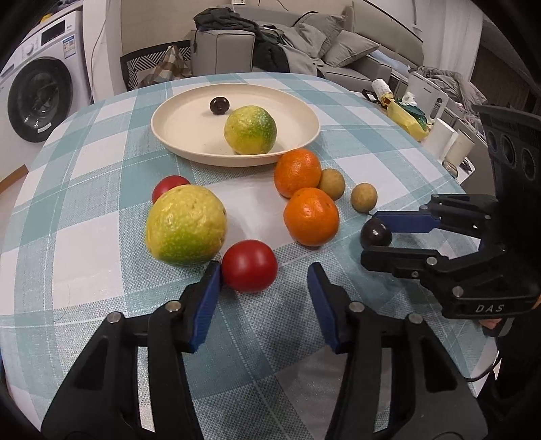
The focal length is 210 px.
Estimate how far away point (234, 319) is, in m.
0.112
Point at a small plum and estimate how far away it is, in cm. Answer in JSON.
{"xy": [219, 105], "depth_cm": 23.6}
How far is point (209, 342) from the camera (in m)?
0.101
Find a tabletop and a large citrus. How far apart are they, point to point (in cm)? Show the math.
Tabletop: at (389, 159), depth ≈ 24.5 cm
Large citrus: at (250, 130), depth ≈ 16.2 cm
Offset across the image ≈ 18.6 cm
Depth offset = 24.5 − 16.2 = 8.3 cm
Total distance = √(offset across the image² + depth offset²) = √(18.6² + 8.3²) = 20.4 cm
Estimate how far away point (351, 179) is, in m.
0.204
